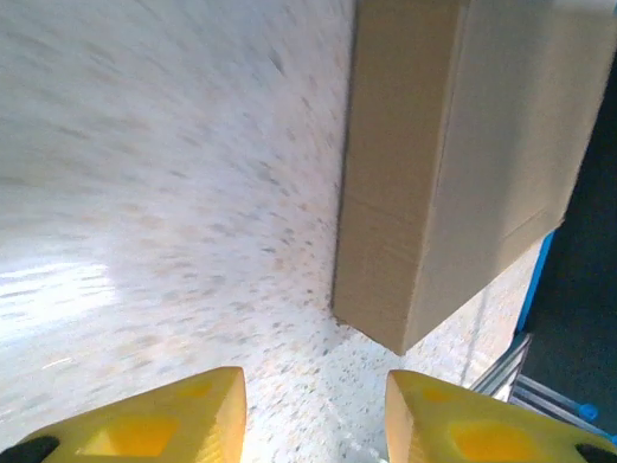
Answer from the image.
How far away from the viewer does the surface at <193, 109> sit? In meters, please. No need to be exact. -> about 0.13 meters
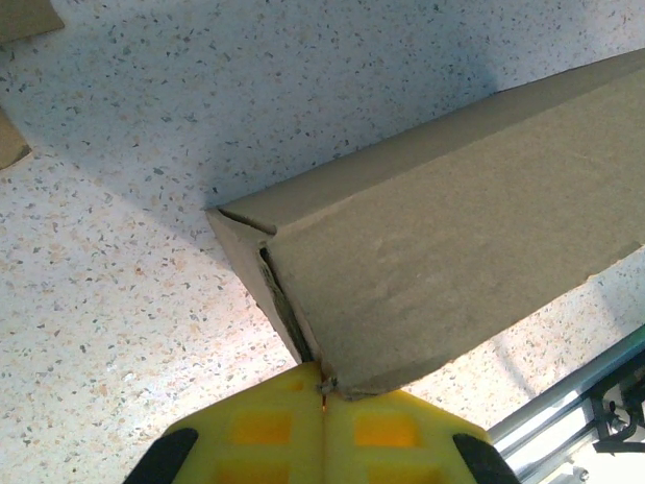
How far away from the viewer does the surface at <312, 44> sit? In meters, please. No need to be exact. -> about 0.22 meters
